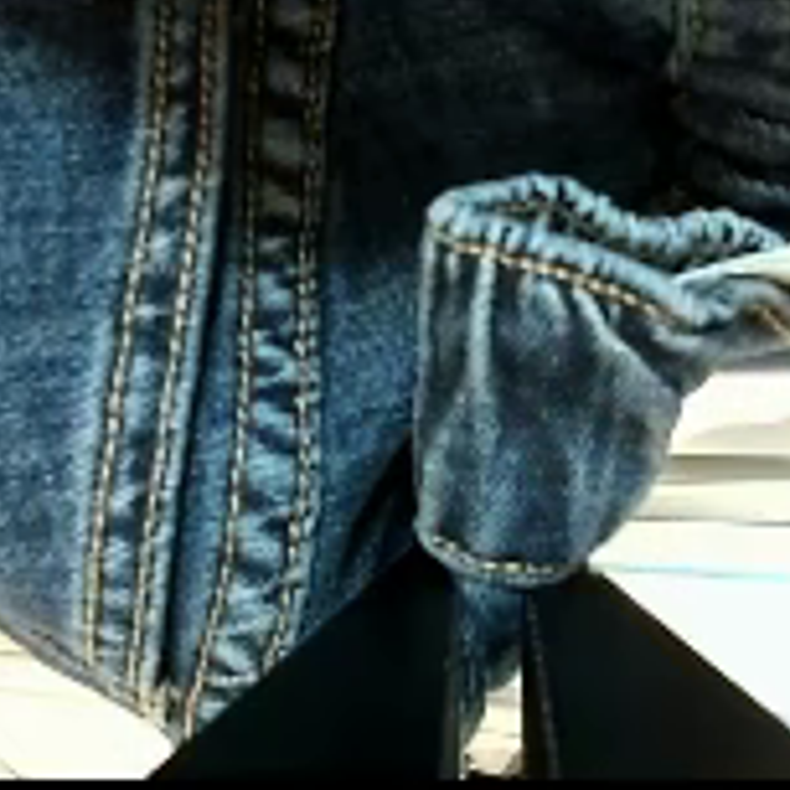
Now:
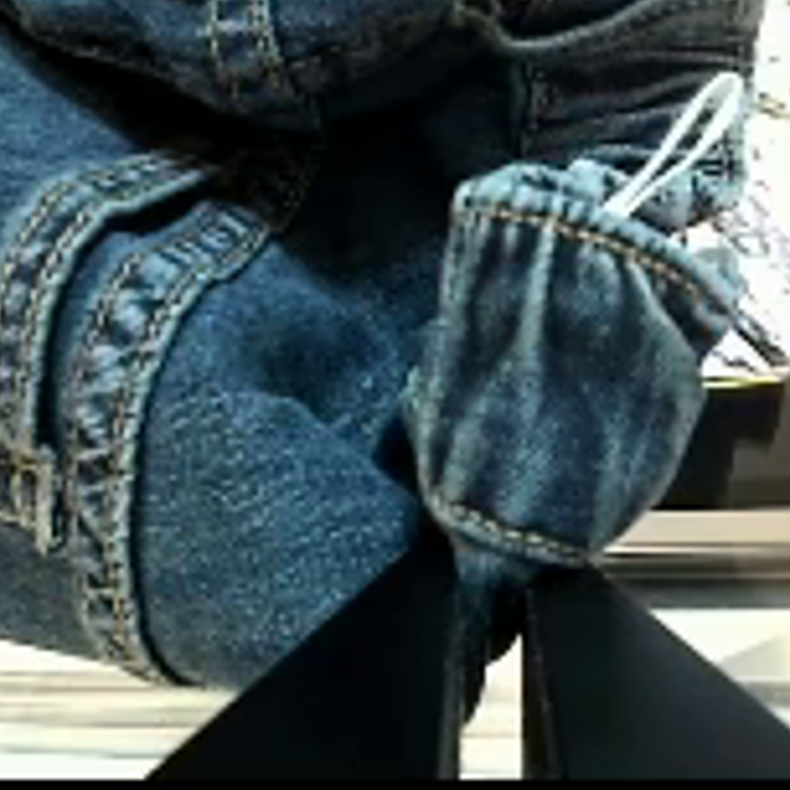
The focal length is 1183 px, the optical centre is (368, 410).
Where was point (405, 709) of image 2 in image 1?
on the gripper
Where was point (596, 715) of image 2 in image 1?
on the gripper
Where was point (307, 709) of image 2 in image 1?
on the gripper
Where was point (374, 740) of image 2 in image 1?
on the gripper
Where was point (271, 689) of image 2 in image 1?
on the gripper
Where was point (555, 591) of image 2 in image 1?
on the gripper
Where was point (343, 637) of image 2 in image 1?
on the gripper
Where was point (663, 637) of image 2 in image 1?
on the gripper
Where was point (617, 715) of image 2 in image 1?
on the gripper
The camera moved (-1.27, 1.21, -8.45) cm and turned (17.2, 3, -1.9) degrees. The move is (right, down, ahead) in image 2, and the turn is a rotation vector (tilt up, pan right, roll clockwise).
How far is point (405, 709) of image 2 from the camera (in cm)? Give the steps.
Same point in image 1: it moves with the camera, so can't triangulate
Depth by eye ≈ 11.1 cm
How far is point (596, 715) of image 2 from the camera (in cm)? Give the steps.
Same point in image 1: it moves with the camera, so can't triangulate
Depth by eye ≈ 11.0 cm
